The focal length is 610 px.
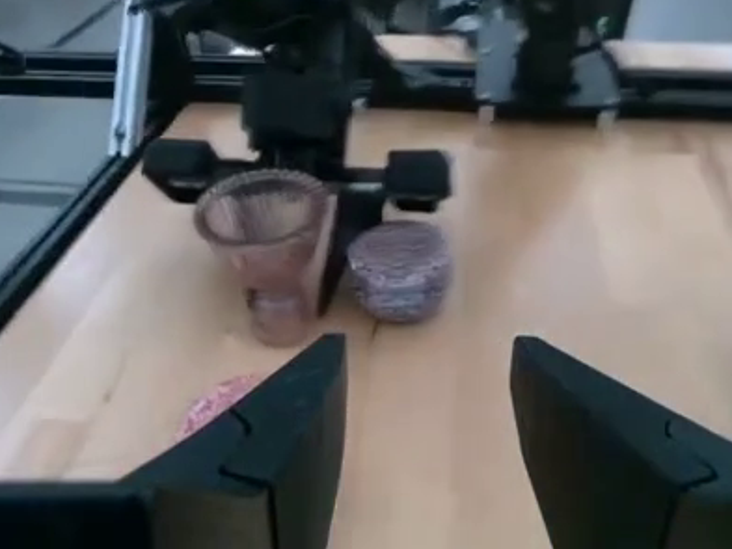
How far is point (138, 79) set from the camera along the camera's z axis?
53.5cm

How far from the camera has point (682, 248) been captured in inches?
16.18

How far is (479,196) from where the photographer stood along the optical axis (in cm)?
46.6

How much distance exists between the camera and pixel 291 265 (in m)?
0.327

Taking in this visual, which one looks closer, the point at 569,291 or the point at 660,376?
the point at 660,376

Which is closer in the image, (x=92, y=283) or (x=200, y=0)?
(x=200, y=0)

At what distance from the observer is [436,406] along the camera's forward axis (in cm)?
32.2

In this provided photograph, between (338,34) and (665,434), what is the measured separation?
34.1cm

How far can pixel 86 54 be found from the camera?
647 millimetres

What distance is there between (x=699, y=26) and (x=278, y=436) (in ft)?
11.117

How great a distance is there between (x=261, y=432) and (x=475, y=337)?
0.982ft

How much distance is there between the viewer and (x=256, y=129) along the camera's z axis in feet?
1.117

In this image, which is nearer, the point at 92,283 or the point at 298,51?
the point at 298,51

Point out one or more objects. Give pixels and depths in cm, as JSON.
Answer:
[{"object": "mauve patterned tin holder", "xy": [397, 272], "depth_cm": 34.6}]

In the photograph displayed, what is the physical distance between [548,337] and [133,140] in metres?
0.392

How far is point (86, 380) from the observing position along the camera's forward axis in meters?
0.345

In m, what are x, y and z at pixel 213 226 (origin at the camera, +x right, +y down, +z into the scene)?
(-0.084, -0.027, 0.335)

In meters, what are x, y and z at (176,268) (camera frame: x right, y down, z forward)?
(-0.130, -0.004, 0.415)
